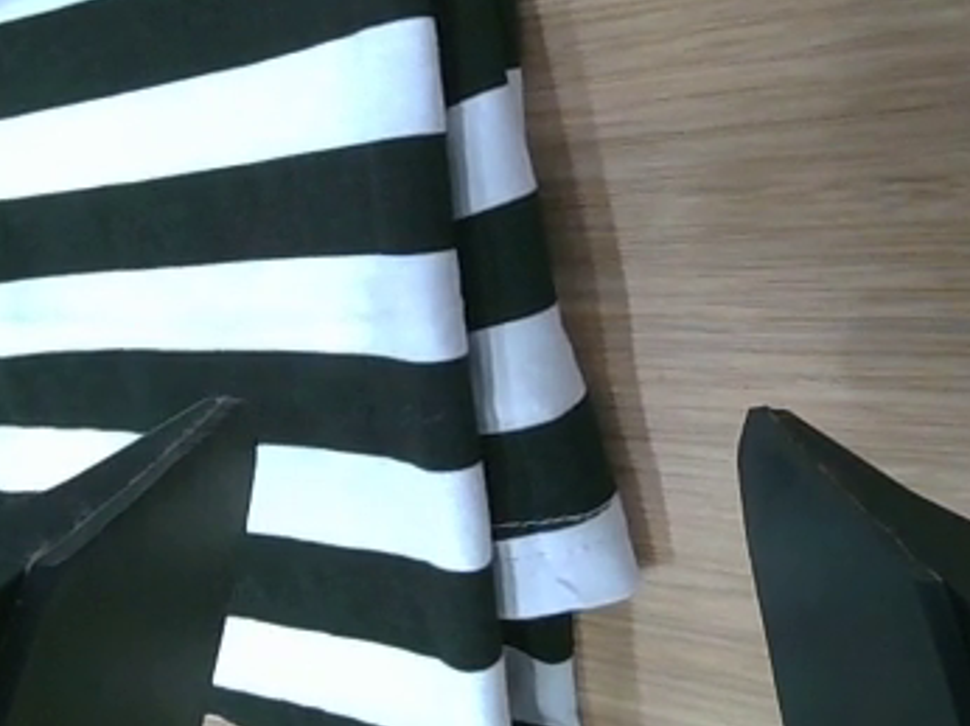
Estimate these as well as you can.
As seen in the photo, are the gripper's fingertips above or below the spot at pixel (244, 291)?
below
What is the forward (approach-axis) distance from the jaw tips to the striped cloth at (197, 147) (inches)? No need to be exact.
3
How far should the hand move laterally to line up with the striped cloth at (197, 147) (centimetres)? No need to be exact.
left 6
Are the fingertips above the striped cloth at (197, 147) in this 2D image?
no
